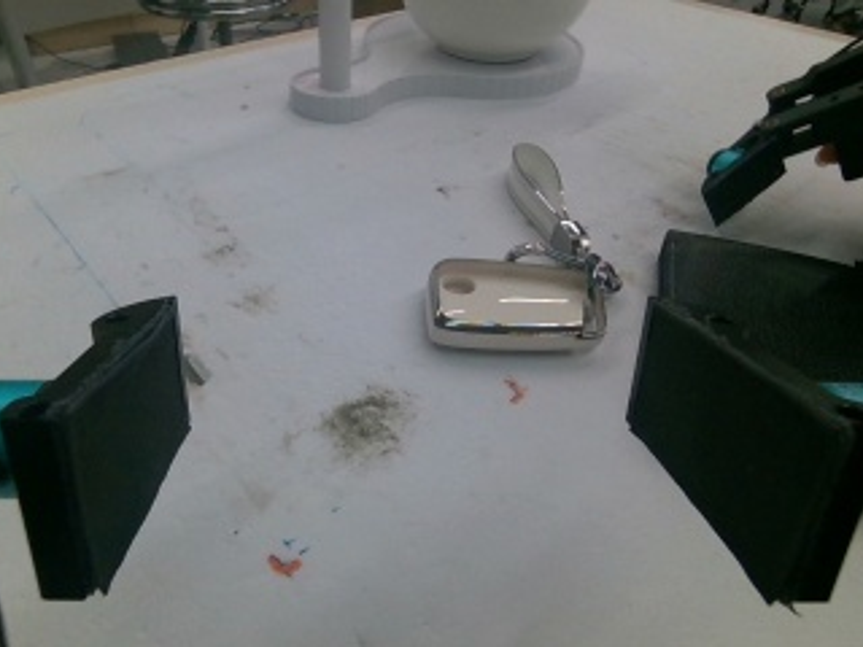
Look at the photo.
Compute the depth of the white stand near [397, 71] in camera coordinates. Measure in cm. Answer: About 40.0 cm.
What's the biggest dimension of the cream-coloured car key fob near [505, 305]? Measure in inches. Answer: About 2.7 in.
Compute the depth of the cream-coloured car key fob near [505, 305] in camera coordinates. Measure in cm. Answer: About 22.0 cm.
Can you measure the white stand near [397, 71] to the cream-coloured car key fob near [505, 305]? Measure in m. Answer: About 0.247 m.
